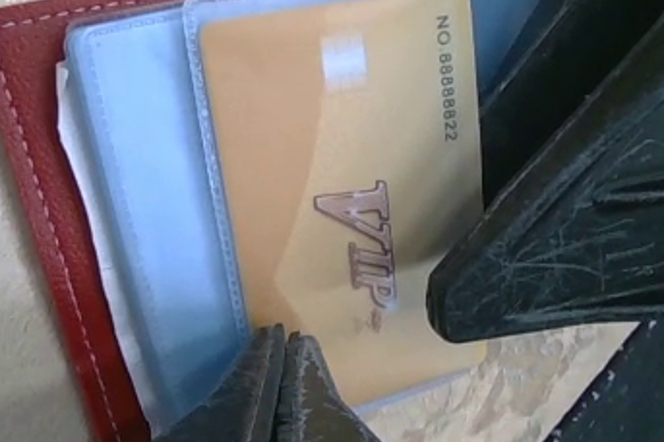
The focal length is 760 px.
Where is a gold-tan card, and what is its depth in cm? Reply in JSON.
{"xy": [341, 101], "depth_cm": 14.2}
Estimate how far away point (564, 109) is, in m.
0.159
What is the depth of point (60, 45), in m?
0.131
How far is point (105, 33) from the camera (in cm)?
12.8
